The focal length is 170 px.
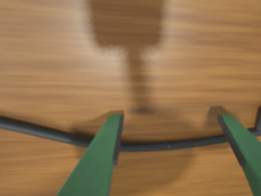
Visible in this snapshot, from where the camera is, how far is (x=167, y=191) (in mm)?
156

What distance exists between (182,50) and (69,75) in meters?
0.07

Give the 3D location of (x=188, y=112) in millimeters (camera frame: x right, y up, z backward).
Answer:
(43, -10, -122)

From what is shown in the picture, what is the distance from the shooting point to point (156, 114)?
12.2 cm

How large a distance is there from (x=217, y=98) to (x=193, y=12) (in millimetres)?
60

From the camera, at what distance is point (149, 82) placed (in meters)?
0.11

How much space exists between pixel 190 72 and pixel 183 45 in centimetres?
1.8

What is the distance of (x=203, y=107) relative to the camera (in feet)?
0.40

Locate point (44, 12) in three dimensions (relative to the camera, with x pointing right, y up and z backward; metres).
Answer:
(-0.045, 0.045, -0.094)

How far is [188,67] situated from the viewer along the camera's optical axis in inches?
4.25

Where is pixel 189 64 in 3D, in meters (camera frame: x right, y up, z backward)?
(0.038, 0.022, -0.107)

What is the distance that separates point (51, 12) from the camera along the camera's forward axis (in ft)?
0.31

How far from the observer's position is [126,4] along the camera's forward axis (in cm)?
9.3

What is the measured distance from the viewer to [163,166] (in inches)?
5.61

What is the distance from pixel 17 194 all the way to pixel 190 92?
0.529 feet

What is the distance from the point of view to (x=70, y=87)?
0.11 m
